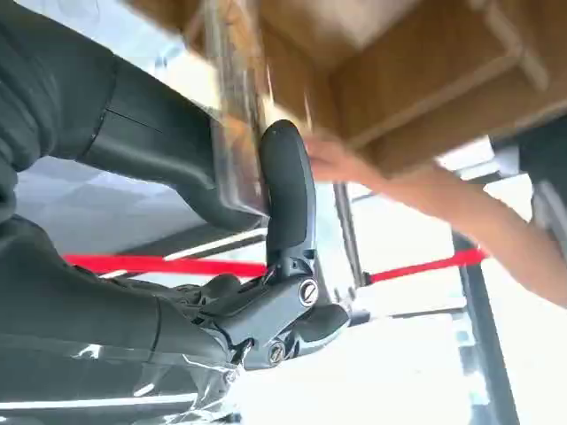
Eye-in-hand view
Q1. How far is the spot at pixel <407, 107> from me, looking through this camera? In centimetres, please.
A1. The spot at pixel <407, 107> sits about 20.4 centimetres away.

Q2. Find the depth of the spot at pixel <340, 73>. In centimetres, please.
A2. I'd estimate 23.5 centimetres.

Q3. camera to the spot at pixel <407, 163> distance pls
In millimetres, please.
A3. Its depth is about 223 millimetres.

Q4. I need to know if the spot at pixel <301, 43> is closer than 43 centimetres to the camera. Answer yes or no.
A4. Yes

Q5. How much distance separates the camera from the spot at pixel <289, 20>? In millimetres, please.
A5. 205 millimetres.

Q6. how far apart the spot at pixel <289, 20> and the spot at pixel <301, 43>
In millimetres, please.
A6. It comes to 17 millimetres.

